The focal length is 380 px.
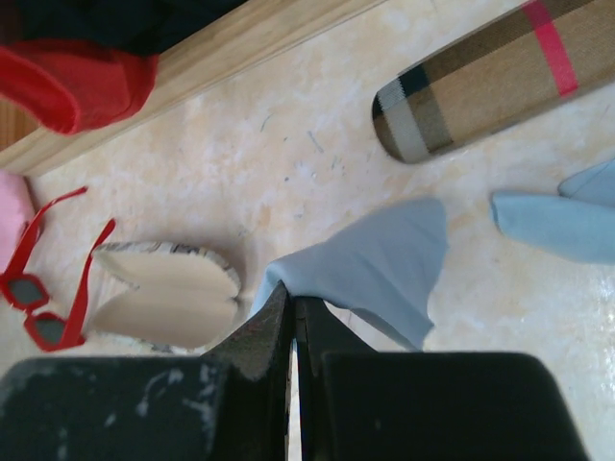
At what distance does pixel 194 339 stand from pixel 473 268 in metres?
0.215

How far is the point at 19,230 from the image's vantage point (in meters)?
0.458

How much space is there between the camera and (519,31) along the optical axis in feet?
0.690

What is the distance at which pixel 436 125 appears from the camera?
23.2cm

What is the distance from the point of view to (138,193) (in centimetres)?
40.4

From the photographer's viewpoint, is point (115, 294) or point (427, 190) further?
point (115, 294)

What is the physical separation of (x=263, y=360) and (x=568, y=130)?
246 millimetres

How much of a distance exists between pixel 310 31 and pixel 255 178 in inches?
5.17

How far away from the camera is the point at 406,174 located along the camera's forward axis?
0.272 m

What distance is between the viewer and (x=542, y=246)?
223mm

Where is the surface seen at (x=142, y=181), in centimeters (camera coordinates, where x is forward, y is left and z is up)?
(40.3, 17.7, 5.7)

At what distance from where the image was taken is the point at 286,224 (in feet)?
1.034

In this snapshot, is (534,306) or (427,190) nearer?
(534,306)

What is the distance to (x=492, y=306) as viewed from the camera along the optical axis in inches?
9.41

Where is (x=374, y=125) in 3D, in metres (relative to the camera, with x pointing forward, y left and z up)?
(0.260, -0.046, 0.075)

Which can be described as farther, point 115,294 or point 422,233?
point 115,294

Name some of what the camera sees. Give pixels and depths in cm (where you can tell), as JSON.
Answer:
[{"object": "light blue cloth", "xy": [377, 262]}, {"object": "brown plaid case", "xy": [490, 81], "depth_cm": 21.7}]

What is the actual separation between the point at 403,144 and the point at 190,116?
9.14 inches
